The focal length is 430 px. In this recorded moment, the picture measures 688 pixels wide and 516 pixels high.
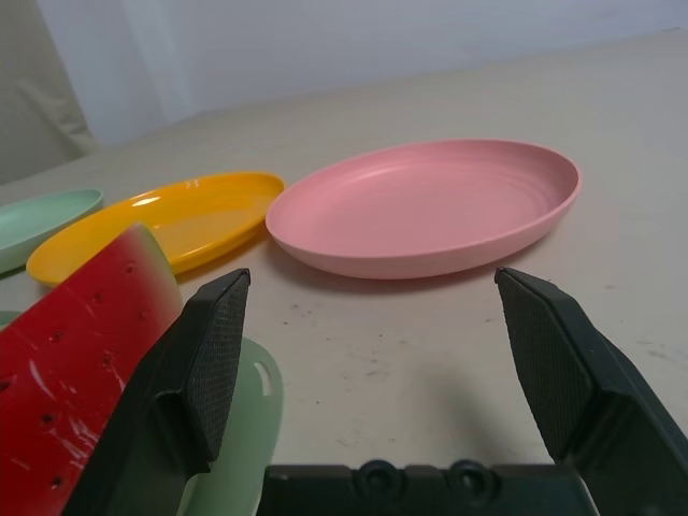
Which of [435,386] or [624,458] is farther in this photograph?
[435,386]

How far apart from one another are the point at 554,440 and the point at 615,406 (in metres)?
0.020

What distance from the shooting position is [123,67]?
0.948 metres

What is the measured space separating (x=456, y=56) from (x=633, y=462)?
2.863 feet

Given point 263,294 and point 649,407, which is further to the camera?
point 263,294

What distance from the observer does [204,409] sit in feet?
0.284

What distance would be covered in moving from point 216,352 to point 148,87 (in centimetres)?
105.0

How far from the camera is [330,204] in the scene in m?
0.327

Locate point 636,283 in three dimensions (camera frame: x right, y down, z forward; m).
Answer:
(0.133, 0.011, 0.187)

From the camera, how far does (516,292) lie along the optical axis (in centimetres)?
11.3

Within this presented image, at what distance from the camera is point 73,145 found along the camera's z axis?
100.6cm

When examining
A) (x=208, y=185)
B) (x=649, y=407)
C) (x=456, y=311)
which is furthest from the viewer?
(x=208, y=185)

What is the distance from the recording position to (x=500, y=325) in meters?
0.189

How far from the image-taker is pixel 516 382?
0.159m

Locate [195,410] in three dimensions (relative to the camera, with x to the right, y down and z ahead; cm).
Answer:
(-2.8, 2.9, 8.1)

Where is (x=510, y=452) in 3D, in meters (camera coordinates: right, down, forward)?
(0.055, 0.063, 0.135)

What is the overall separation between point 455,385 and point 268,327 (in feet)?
0.322

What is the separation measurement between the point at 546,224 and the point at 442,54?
2.369ft

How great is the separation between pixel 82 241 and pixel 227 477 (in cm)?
29.1

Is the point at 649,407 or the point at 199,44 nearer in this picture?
the point at 649,407

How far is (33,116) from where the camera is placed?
38.43 inches

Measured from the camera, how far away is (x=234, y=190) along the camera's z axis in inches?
16.00

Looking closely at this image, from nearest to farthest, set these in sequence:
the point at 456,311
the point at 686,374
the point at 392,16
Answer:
1. the point at 686,374
2. the point at 456,311
3. the point at 392,16
